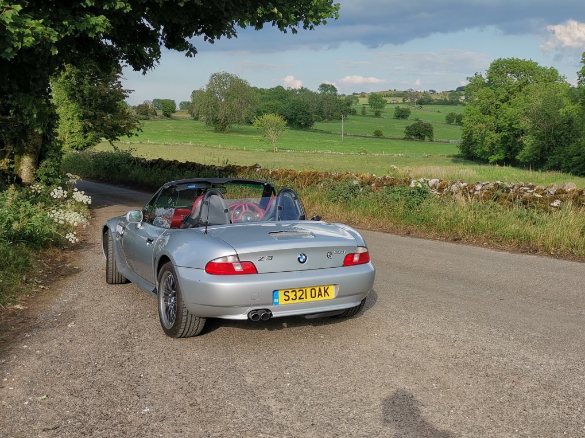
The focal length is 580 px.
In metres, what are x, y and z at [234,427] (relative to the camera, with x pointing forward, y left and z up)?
(3.57, 0.35, -1.27)

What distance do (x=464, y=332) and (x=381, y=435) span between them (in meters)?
2.29

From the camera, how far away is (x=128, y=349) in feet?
16.8

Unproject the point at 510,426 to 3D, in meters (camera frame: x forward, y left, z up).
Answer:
(3.49, -1.33, -1.27)

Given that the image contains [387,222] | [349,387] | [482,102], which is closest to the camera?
[349,387]

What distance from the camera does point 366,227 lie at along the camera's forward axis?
539 inches

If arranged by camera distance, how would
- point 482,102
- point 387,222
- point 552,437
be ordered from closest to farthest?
point 552,437 → point 387,222 → point 482,102

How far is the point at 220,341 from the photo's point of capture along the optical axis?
530cm

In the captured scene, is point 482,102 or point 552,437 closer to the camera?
point 552,437

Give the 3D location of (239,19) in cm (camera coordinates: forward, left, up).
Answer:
(1452, 130, 494)

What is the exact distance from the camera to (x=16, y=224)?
9.53 meters

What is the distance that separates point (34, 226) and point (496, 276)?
7.52 metres

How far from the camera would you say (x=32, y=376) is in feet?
15.0

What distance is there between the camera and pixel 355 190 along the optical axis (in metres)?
15.9

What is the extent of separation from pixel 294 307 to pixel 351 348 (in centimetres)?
62

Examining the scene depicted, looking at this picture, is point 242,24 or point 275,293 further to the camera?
point 242,24

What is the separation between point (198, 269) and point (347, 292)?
4.36 ft

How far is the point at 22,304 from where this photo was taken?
6.83 m

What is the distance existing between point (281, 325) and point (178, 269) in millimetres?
1222

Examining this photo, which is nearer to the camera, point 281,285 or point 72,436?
point 72,436

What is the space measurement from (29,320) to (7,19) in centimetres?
710

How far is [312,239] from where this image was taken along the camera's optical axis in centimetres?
525

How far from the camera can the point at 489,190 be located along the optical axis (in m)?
13.4
